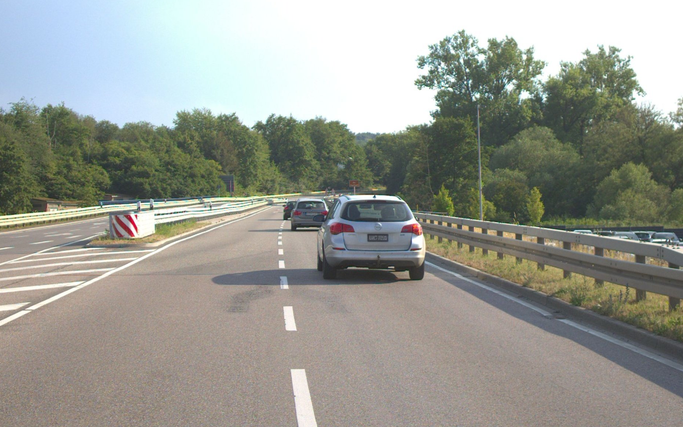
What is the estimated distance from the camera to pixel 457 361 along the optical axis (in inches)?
458

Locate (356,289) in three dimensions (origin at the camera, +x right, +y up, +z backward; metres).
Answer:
(0.23, -1.20, -20.10)

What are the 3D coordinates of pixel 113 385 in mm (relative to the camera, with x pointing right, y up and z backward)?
(-1815, -1357, -10056)

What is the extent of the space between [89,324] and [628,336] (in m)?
6.09

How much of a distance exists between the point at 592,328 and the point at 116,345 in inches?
220

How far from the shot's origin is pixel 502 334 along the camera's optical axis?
1385cm

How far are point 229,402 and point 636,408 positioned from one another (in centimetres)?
298

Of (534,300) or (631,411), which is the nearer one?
(631,411)

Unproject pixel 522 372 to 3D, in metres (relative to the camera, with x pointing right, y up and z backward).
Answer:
(1.58, -1.38, -10.99)

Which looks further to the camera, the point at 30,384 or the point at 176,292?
the point at 176,292

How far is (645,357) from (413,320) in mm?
3840

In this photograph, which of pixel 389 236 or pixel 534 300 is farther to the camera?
pixel 389 236

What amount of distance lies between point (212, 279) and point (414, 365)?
11.1 meters

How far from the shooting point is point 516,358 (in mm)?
11847

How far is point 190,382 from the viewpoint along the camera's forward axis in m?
10.3

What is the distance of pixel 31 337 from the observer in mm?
13382

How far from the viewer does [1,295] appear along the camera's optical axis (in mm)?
18569

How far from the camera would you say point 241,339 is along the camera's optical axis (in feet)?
43.4

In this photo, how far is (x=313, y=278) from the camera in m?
22.4

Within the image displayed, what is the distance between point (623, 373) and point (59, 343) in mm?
5577

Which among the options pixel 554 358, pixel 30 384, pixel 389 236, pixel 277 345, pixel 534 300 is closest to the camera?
pixel 30 384

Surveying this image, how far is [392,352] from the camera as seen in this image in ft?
40.1

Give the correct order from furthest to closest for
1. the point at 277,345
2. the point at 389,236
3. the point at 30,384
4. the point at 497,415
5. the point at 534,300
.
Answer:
the point at 389,236 > the point at 534,300 > the point at 277,345 > the point at 30,384 > the point at 497,415
